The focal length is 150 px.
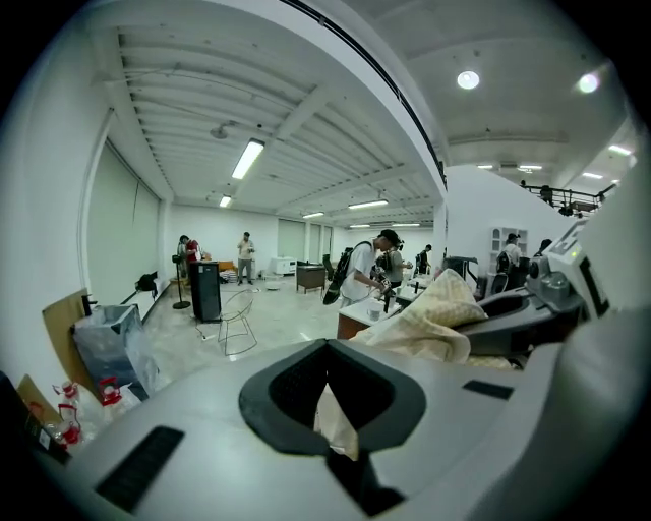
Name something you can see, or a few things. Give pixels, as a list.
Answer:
- cloth (337,422)

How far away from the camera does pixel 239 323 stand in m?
2.48

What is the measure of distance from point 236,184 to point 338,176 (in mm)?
2655

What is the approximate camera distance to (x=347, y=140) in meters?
1.86

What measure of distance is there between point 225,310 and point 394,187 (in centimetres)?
481.2

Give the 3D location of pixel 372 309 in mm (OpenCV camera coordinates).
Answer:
(416, 381, 1260)

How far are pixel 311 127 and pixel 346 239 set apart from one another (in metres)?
4.65

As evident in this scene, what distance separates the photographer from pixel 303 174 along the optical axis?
305.8 centimetres

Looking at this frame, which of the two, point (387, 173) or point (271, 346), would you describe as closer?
point (271, 346)

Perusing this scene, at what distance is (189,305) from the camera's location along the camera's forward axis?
2.79 m

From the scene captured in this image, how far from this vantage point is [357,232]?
6087mm

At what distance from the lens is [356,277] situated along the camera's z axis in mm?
1585

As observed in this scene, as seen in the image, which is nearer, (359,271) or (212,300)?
(359,271)

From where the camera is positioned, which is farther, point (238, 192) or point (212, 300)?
point (238, 192)

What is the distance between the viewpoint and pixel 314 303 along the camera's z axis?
12.405 ft

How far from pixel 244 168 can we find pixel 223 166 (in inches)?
39.83

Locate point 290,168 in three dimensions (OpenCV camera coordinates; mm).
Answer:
(-689, -1979, 2778)

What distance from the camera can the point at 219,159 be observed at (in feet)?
7.16
